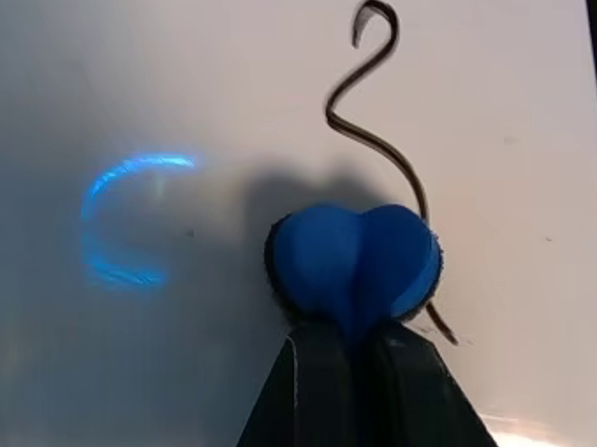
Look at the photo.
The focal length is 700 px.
depth of the blue eraser at (353,263)
[centimetres] No need to be exact. Leave out the unit.
12
Distance between the point at (411,403) and the blue eraser at (353,263) please
[centimetres] No need to be exact. Leave out the unit.
4
Next, the distance between the point at (321,359) and the point at (335,285). [centimetres] No need to be exact. Leave out the unit.
2
For this image, determine the depth of the point at (335,285). [centimetres] No need to be exact. Leave out the unit.
12
